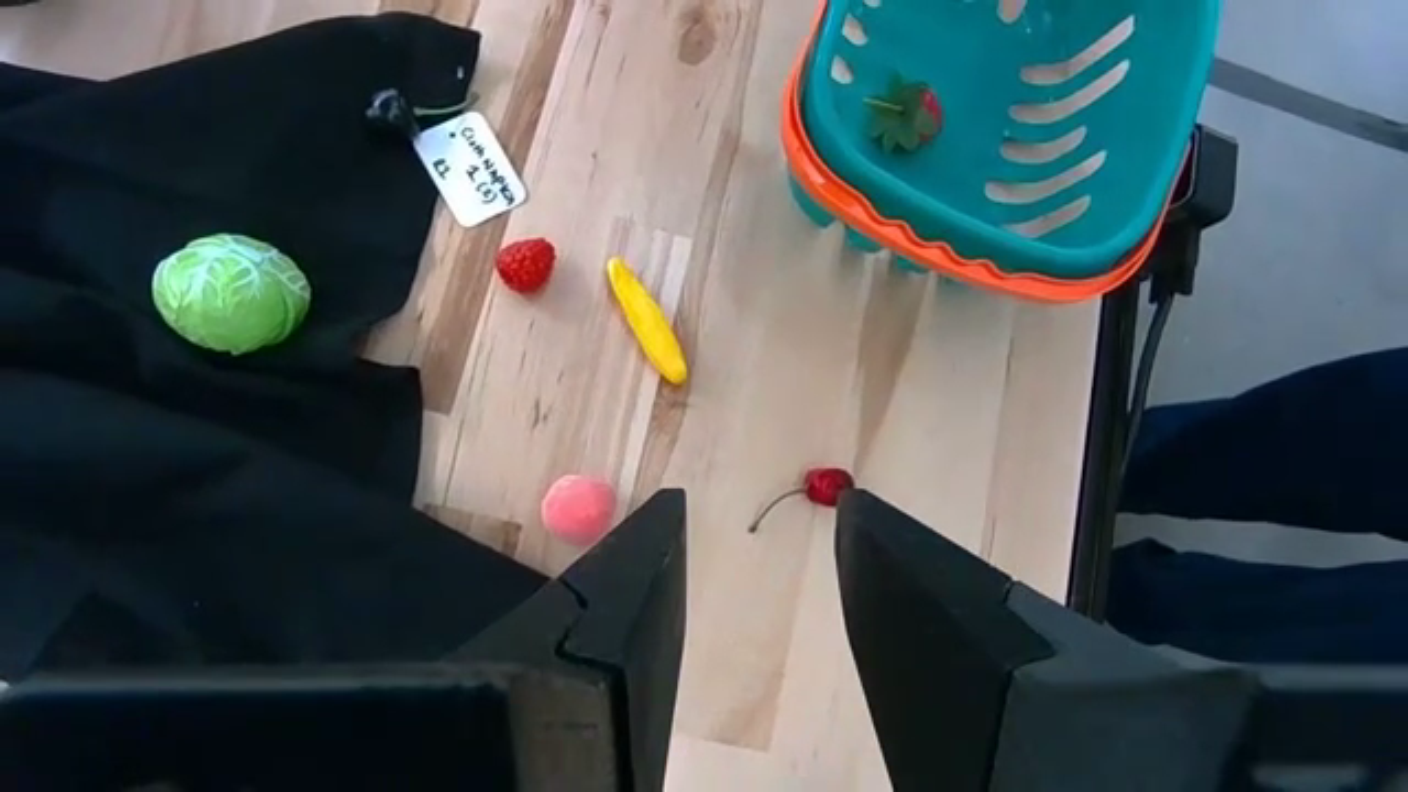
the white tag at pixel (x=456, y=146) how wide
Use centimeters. Around 3.5 centimeters across.
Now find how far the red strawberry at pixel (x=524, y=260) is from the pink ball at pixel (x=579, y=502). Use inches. Approximately 4.4 inches.
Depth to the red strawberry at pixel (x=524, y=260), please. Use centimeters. 32.3 centimeters, roughly.
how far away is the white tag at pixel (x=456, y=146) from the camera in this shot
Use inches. About 13.3 inches.
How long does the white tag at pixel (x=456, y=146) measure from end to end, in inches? Maybe 2.0 inches.
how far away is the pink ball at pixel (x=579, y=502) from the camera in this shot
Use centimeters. About 30.9 centimeters from the camera.
